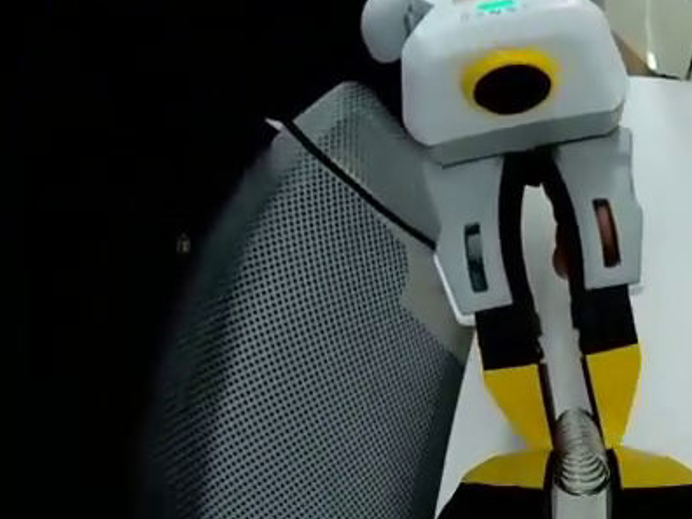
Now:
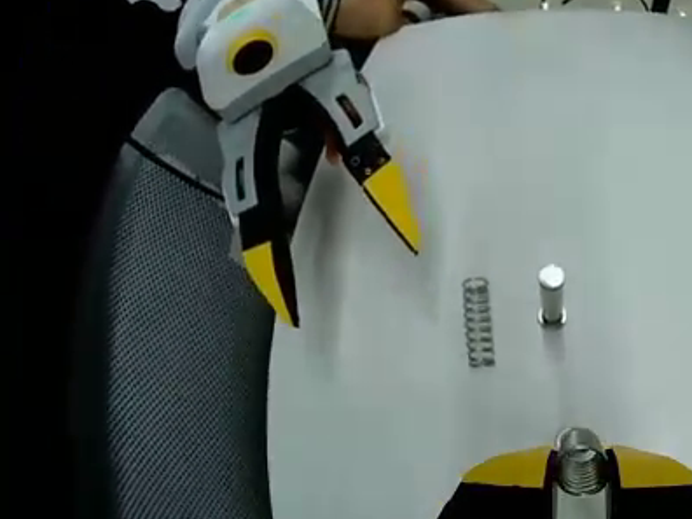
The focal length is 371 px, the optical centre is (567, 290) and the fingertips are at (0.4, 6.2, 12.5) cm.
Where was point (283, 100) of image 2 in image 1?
[526, 158]
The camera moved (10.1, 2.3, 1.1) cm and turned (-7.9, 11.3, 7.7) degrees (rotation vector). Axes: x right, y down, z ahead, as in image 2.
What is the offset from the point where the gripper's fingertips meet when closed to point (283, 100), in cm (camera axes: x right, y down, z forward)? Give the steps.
In image 1: (526, 158)
Lens distortion: too large to triangulate
Estimated depth ≈ 14.5 cm
Right of the camera ≈ -16.3 cm
Down from the camera ≈ -10.9 cm
Offset = (right, down, depth) - fingertips = (-16.3, -10.9, 14.5) - (0.4, 6.2, 12.5) = (-16.7, -17.1, 2.0) cm
Would the fingertips close on that exact spot? no
